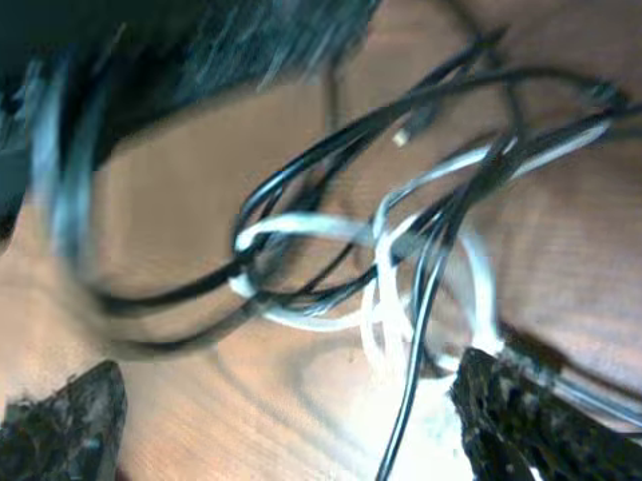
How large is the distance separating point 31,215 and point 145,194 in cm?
33.2

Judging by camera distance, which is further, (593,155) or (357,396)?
(357,396)

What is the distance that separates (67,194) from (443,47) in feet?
0.809

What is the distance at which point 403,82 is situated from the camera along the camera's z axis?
0.272m

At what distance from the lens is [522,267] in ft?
0.713

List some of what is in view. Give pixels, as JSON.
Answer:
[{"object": "black strand", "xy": [411, 386]}, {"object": "white cable", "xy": [384, 261]}]

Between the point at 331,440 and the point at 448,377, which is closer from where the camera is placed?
the point at 448,377

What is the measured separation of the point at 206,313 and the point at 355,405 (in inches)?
5.95

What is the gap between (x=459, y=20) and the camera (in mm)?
255

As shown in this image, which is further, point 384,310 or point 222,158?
point 222,158

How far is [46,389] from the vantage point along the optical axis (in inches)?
20.14

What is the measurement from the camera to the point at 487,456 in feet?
0.288

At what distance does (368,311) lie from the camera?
0.262 metres

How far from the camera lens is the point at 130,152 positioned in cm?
46.7

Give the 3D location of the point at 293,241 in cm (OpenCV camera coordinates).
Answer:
(-2.0, 0.0, 30.6)

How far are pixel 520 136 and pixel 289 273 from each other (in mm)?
162

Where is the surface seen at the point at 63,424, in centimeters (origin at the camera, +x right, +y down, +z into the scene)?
(-4.2, 3.0, 6.6)

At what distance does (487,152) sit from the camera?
234mm
